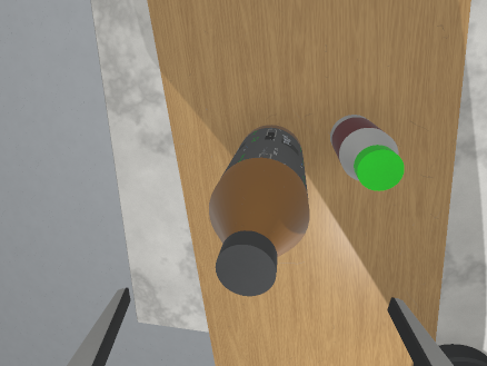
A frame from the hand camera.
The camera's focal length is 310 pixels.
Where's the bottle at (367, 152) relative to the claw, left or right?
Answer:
right
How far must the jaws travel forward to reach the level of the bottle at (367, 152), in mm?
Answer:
107 millimeters
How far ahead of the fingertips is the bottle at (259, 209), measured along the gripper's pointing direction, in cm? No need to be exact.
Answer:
5 centimeters
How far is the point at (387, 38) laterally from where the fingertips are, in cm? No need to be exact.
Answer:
right 12 centimeters
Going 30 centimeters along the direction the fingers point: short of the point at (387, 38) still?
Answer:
no
